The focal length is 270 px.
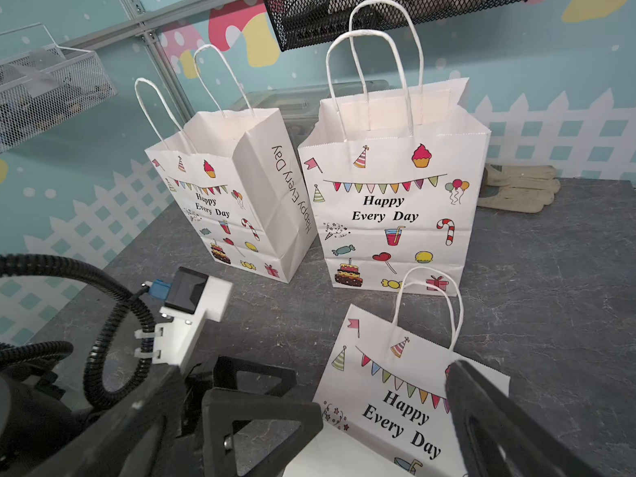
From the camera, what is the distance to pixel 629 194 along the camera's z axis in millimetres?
513

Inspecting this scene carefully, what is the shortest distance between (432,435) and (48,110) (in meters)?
0.828

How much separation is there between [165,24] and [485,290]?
38.13 inches

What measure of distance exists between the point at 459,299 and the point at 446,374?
0.121 metres

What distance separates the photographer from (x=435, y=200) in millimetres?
339

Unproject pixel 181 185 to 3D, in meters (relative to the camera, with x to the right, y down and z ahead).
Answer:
(-0.242, -0.088, 0.477)

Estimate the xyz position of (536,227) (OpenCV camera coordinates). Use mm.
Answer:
(403, -19, 510)

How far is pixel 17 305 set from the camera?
0.634 m

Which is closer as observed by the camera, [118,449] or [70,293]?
[118,449]

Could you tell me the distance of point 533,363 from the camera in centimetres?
36.9

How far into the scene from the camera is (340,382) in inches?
15.94

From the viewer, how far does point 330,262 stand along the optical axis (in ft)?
1.562

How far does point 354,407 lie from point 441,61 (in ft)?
2.010

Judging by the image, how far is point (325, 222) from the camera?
1.351ft

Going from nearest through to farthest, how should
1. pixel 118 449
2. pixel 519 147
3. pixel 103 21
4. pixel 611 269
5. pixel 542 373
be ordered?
pixel 118 449 < pixel 542 373 < pixel 611 269 < pixel 519 147 < pixel 103 21

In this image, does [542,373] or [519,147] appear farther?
[519,147]

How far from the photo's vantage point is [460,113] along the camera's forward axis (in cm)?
32.5

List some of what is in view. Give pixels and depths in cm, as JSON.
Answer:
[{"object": "tan gloves", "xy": [521, 187], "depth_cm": 56.8}]
